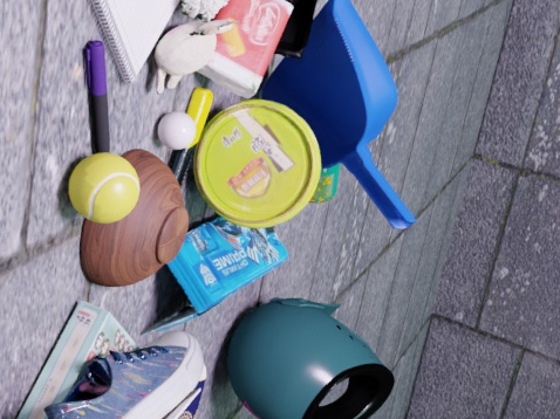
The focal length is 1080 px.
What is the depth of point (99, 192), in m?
0.96
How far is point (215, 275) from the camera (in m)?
1.29
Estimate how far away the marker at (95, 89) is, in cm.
98.8
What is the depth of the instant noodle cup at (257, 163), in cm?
125.6
